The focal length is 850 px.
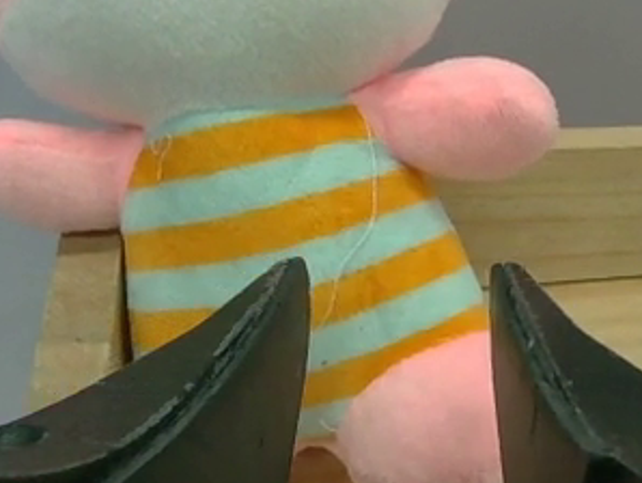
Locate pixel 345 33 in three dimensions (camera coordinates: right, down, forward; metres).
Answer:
(0.005, -0.043, 0.173)

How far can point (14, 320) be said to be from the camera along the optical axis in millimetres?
421

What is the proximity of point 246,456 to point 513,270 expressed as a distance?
0.176ft

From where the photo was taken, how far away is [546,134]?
17.3cm

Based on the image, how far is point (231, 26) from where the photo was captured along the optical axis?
0.554 feet

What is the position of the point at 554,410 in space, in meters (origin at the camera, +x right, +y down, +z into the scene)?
(0.023, 0.016, 0.081)

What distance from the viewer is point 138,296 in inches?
7.92

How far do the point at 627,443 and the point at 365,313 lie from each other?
0.115 m

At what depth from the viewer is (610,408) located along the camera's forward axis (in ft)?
0.266

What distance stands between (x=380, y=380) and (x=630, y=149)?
11.9cm

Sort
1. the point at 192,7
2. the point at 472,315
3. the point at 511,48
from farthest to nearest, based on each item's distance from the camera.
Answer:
the point at 511,48
the point at 472,315
the point at 192,7

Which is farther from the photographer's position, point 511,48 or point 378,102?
point 511,48

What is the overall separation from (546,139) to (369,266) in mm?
46

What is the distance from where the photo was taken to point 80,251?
213mm

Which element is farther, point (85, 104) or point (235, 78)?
point (85, 104)

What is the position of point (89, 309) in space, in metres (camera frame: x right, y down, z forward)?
(-0.051, 0.015, 0.199)

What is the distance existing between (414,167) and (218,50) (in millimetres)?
50

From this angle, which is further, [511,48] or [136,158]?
[511,48]

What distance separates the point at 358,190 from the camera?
0.183 m

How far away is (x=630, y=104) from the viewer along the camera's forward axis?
400mm

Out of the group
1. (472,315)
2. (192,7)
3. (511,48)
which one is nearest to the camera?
(192,7)

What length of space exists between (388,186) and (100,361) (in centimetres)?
7.1

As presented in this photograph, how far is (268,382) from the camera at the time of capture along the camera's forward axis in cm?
11.9
